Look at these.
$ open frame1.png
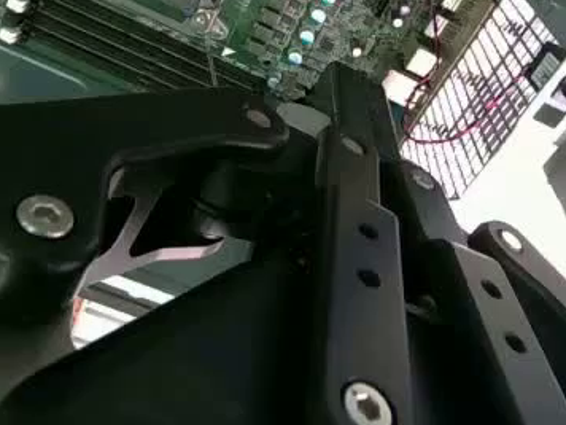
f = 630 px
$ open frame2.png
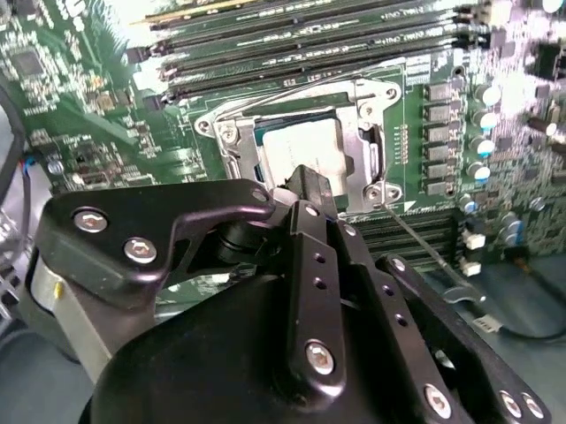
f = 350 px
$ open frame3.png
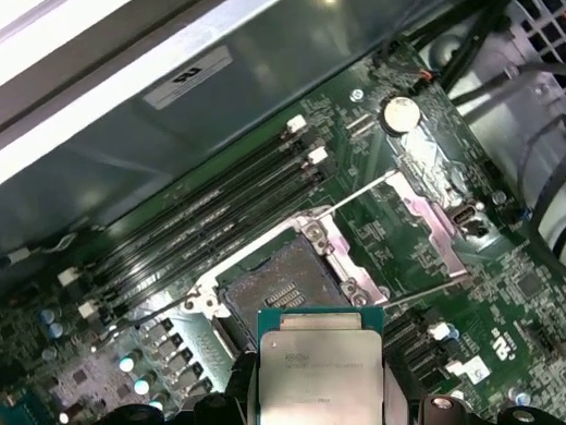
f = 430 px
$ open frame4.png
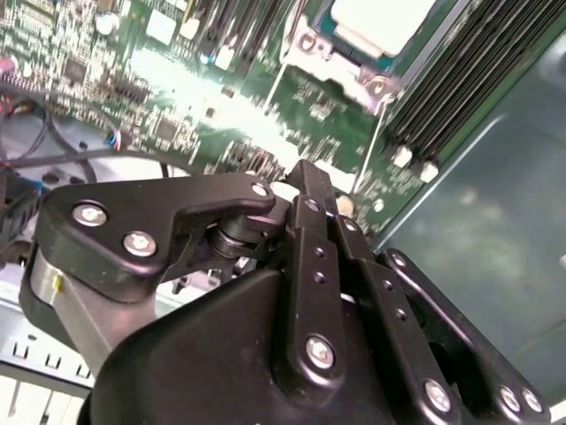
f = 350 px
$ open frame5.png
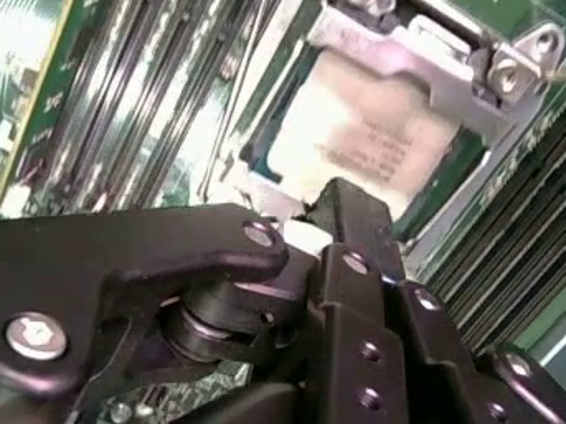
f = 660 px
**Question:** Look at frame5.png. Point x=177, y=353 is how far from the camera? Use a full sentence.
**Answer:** The depth at point x=177, y=353 is 0.111 meters.

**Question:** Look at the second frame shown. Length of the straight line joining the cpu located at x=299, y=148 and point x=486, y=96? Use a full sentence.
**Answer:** The Euclidean distance from the cpu located at x=299, y=148 to point x=486, y=96 measures 0.092 meters.

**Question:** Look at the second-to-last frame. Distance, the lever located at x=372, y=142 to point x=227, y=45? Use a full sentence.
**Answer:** The lever located at x=372, y=142 and point x=227, y=45 are 0.103 meters apart.

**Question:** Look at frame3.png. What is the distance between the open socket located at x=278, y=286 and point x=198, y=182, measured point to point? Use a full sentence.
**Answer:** Taking depth into account, the open socket located at x=278, y=286 and point x=198, y=182 are 0.075 meters apart.

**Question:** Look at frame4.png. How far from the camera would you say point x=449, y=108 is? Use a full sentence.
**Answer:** Point x=449, y=108 has a depth from the camera of 0.205 meters.

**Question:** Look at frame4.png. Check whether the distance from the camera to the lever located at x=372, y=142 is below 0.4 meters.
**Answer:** yes

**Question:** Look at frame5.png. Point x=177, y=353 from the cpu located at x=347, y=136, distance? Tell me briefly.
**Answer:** Straight-line distance, point x=177, y=353 to the cpu located at x=347, y=136: 0.090 meters.

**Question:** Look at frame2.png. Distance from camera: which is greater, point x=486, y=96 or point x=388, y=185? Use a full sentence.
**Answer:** Of point x=486, y=96 and point x=388, y=185, the one sitting further away is point x=388, y=185.

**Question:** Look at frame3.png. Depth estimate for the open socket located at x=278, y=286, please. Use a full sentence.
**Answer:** Along the camera's viewing axis, the open socket located at x=278, y=286 is 0.246 meters out.

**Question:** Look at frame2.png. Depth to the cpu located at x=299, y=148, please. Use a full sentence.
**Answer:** Looking through the camera, the cpu located at x=299, y=148 is about 0.177 meters away.

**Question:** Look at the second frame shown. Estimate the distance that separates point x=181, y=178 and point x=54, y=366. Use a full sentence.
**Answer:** The distance separating point x=181, y=178 and point x=54, y=366 is roughly 0.147 meters.

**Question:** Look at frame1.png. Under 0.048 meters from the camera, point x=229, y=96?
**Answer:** no

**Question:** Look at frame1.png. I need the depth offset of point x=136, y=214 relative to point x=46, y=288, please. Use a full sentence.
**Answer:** Compared with point x=46, y=288, point x=136, y=214 is farther from the lens by 0.028 meters.

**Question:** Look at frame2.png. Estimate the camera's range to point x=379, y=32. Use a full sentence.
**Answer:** The z-distance from the camera to point x=379, y=32 is 0.155 meters.

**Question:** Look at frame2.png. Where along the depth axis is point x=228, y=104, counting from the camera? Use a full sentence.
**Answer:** In camera coordinates, point x=228, y=104 has a depth of 0.173 meters.

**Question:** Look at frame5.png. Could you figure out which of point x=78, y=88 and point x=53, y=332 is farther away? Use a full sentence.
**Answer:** Of the two, point x=78, y=88 and point x=53, y=332, the farther is point x=78, y=88.

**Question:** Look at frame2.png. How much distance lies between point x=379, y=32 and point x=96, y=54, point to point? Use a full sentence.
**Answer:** As the crow flies, point x=379, y=32 to point x=96, y=54 is 0.132 meters.

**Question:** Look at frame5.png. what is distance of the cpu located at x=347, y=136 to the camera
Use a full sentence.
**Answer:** The camera's distance to the cpu located at x=347, y=136 comes out to 0.181 meters.

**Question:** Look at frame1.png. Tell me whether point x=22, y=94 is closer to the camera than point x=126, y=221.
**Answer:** no

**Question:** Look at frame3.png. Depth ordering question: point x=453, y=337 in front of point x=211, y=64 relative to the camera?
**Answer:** no

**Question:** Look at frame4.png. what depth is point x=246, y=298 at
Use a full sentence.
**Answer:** From the lens, point x=246, y=298 is about 0.079 meters away.

